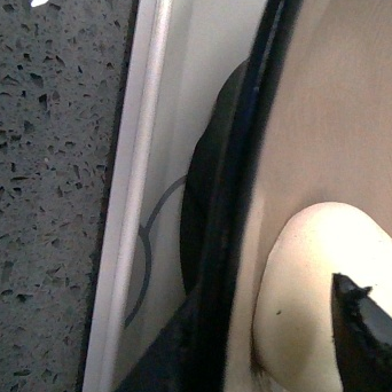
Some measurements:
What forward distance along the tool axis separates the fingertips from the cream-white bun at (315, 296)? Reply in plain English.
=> Only counting the approach direction, the cream-white bun at (315, 296) is forward of the fingertip plane by 1.7 cm.
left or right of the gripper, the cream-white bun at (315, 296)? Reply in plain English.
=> Relative to my fingers, the cream-white bun at (315, 296) is on my right.
